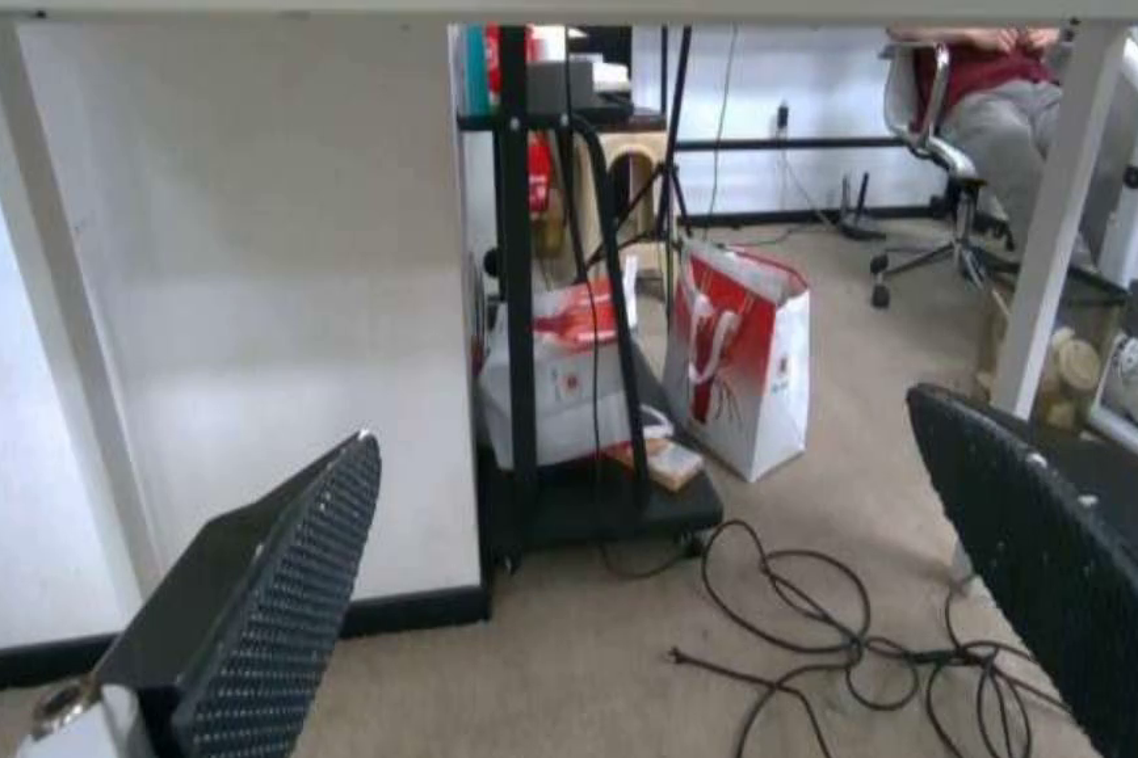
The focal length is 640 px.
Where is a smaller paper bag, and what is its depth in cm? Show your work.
Location: (743, 369)
Edges: (666, 355), (809, 370)
Span in pixels = √((809 − 666)² + (370 − 355)²) = 144 px
Actual span ≈ 30.9 cm
Depth = focal length × actual span / span in pixels = 640 × 30.9 / 144 = 137.3 cm
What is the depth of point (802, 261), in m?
2.607
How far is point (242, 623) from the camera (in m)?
0.074
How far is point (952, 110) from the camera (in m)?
1.993
